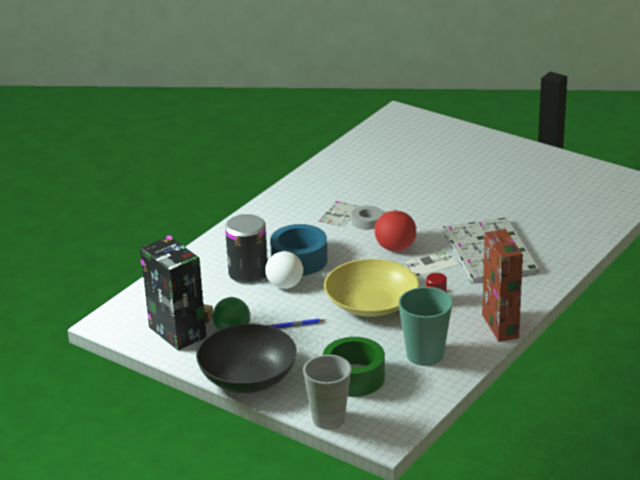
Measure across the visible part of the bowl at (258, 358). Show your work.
Physical size ~ 16.4 cm
Edges: (196, 358), (295, 358)
Apparent size = 295 - 196 = 99 px
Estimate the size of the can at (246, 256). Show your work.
Physical size ~ 12.5 cm
Edges: (244, 214), (248, 283)
Apparent size = sqrt((248 - 244)**2 + (283 - 214)**2) = 69 px
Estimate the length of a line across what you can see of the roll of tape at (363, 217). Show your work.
Physical size ~ 5.0 cm
Edges: (352, 217), (378, 217)
Apparent size = 378 - 352 = 26 px
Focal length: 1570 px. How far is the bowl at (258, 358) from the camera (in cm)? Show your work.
Depth = focal length * physical size / apparent size = 1570 * 16.4 / 99 = 260.1 cm
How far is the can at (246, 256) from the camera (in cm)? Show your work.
Depth = focal length * physical size / apparent size = 1570 * 12.5 / 69 = 284.4 cm
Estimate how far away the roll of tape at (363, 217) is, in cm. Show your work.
Depth = focal length * physical size / apparent size = 1570 * 5.0 / 26 = 301.9 cm
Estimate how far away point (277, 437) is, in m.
3.953
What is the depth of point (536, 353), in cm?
422.2
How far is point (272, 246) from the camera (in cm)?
287.2
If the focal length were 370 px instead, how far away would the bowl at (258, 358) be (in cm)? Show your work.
Depth = focal length * physical size / apparent size = 370 * 16.4 / 99 = 61.3 cm
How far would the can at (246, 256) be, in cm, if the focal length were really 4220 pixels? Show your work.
Depth = focal length * physical size / apparent size = 4220 * 12.5 / 69 = 764.5 cm
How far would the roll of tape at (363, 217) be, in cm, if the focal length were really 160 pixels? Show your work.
Depth = focal length * physical size / apparent size = 160 * 5.0 / 26 = 30.8 cm
